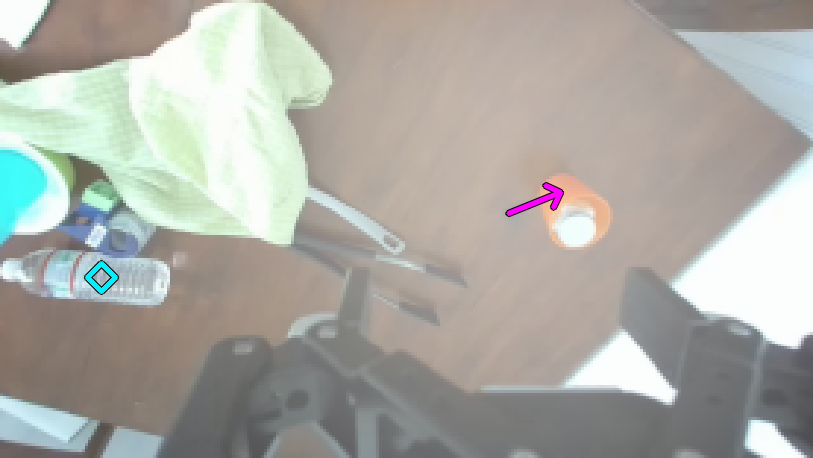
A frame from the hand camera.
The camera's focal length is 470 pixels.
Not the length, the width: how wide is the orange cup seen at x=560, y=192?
about 0.075 meters

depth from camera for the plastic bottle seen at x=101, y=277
about 0.592 meters

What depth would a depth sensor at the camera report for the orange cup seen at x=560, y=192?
about 0.584 meters

